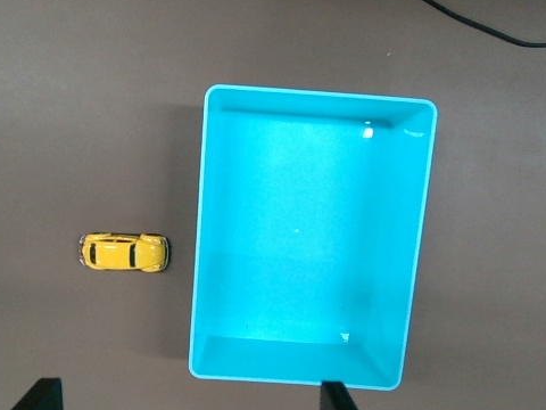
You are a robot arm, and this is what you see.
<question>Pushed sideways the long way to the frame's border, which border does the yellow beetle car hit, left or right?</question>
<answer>Right</answer>
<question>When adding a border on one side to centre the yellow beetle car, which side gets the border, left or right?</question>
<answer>Left</answer>
